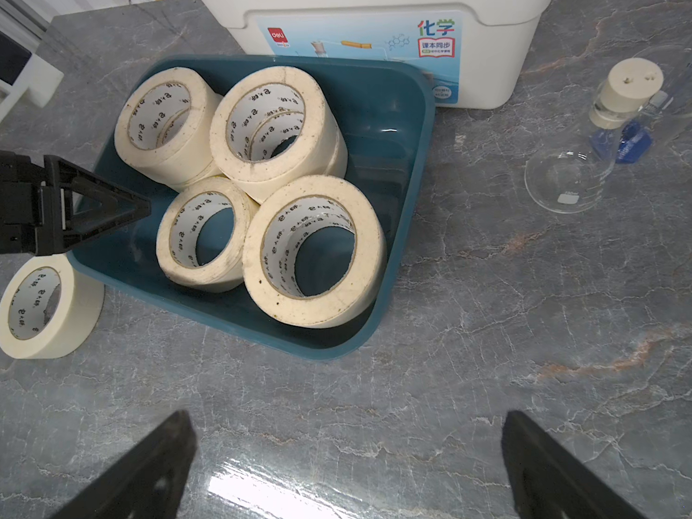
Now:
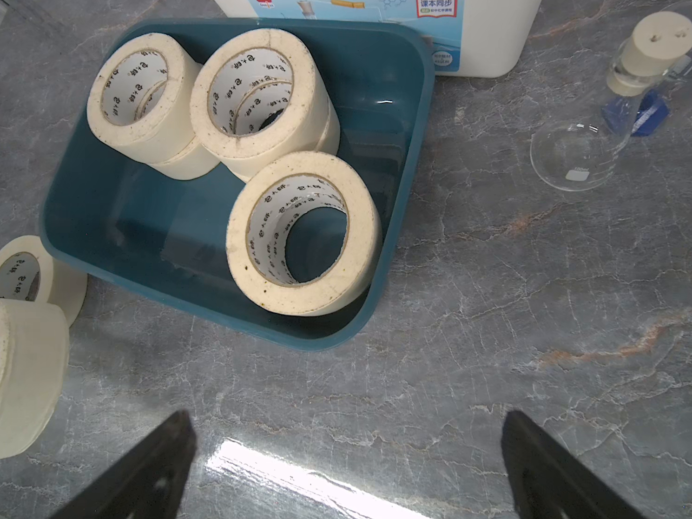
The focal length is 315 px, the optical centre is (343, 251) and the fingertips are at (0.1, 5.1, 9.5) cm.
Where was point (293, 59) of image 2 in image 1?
[306, 94]
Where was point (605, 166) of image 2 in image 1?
[593, 190]
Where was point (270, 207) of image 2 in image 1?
[282, 226]
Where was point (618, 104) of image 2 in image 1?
[602, 135]
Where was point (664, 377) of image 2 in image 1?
[657, 391]
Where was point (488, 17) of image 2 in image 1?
[483, 57]
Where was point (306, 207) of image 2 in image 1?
[316, 227]
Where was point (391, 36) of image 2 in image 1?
[395, 73]
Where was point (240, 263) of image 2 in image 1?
[254, 277]
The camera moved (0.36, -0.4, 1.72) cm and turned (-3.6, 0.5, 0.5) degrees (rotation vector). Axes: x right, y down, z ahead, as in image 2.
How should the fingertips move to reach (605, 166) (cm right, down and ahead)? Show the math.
Match in image 1: (593, 190)
Lens distortion: small
Without the rotation = (593, 190) rotated by (3.6, -0.5, -0.5) degrees = (591, 167)
Shift in x = 591 − 605 = -14 px
Pixels from centre = 591 − 343 = 248 px
Depth = (focal length × move right − pixels from centre × move ahead) / shift = (315 × 0.36 − 248 × 1.72) / (-14) = (113.4 − 426.56) / (-14) = -313.16 / (-14) = 22.4 cm
Right of the camera ≈ 18.7 cm
Down from the camera ≈ -5.6 cm
Offset = (right, down, depth) − fingertips = (18.7, -5.6, 22.4) − (0.1, 5.1, 9.5) = (18.6, -10.7, 12.9) cm
Between the fingers? no
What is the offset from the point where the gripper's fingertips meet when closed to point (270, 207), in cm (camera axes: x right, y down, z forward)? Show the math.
Match in image 1: (282, 226)
Lens distortion: small
Without the rotation = (282, 226) rotated by (3.6, -0.5, -0.5) degrees = (278, 206)
Shift in x = 278 − 270 = 8 px, too small to triangulate
Estimated depth ≈ 25.7 cm
Right of the camera ≈ -6.0 cm
Down from the camera ≈ -3.3 cm
Offset = (right, down, depth) − fingertips = (-6.0, -3.3, 25.7) − (0.1, 5.1, 9.5) = (-6.1, -8.4, 16.2) cm
Between the fingers? no
